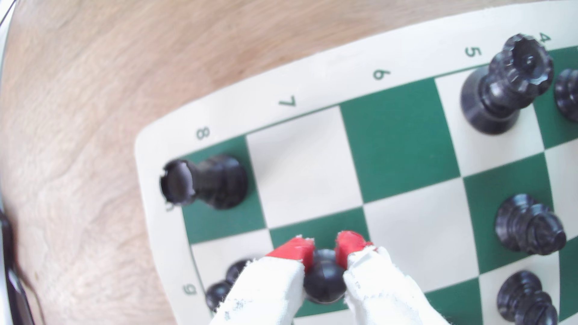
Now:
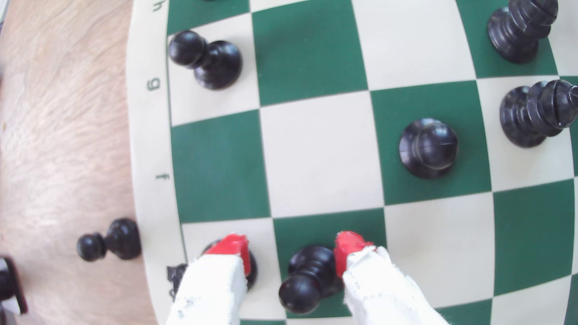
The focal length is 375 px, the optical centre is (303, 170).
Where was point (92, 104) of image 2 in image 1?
[130, 290]
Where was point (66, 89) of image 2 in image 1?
[96, 267]
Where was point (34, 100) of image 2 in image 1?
[63, 264]
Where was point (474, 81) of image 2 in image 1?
[478, 277]
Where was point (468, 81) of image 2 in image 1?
[472, 278]
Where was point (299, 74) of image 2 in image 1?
hidden
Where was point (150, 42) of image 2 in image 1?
[173, 245]
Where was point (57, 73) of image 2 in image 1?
[81, 247]
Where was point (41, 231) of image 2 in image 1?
out of view
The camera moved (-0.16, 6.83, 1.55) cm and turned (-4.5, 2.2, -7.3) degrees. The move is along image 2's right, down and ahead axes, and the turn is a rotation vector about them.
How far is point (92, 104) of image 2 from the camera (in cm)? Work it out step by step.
In image 1: (130, 290)
Lens distortion: too large to triangulate
Depth by eye ≈ 14.7 cm
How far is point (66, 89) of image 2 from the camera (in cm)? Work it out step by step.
In image 1: (96, 267)
Lens distortion: too large to triangulate
Depth by eye ≈ 15.3 cm
